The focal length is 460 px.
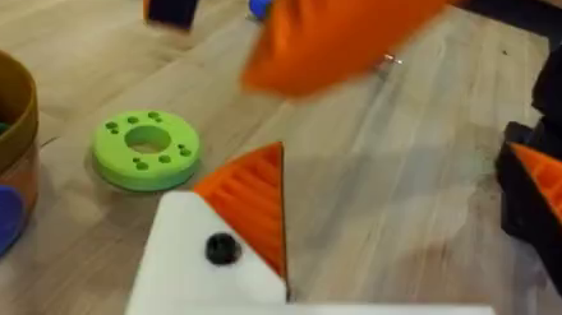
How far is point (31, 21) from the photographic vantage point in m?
0.537

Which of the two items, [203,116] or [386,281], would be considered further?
[203,116]

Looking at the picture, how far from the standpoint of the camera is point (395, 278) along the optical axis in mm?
359

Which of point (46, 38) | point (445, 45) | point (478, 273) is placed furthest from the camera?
point (445, 45)

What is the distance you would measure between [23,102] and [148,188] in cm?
10.8

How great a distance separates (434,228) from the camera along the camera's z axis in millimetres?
410

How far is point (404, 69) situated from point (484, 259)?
12.63 inches

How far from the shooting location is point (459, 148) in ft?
1.689

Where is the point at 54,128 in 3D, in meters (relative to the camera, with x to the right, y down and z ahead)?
(-0.199, -0.026, 0.408)

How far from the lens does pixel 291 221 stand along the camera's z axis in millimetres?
382

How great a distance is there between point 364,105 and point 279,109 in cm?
11.0

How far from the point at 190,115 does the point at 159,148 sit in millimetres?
65

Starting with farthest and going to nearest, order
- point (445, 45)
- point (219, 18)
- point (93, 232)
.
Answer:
point (445, 45) → point (219, 18) → point (93, 232)

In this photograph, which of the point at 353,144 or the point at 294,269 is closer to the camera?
the point at 294,269

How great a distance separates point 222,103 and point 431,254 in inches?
9.92

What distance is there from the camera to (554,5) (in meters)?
1.752

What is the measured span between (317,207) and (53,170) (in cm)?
21.7

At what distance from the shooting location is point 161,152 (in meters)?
0.382

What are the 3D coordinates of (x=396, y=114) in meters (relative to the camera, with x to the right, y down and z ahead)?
(0.136, -0.051, 0.545)

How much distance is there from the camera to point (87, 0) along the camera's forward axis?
1.981 feet

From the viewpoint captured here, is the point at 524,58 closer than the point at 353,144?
No

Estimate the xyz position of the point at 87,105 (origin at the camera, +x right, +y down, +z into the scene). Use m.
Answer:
(-0.184, -0.050, 0.442)

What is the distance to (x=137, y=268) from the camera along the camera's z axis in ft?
1.049
